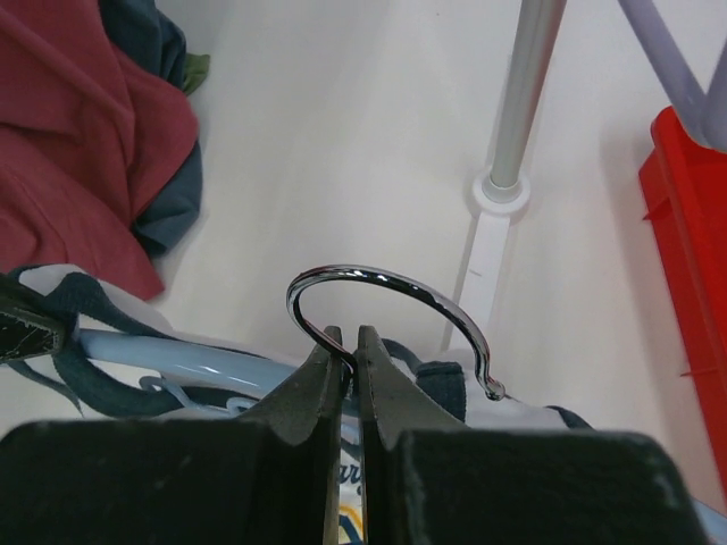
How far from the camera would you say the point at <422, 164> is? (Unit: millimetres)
471
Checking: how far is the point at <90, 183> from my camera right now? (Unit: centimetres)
39.8
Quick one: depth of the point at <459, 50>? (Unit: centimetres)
51.8
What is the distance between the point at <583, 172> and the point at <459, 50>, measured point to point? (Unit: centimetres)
20.6
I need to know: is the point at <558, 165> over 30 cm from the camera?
yes
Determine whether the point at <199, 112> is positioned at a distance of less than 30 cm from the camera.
no
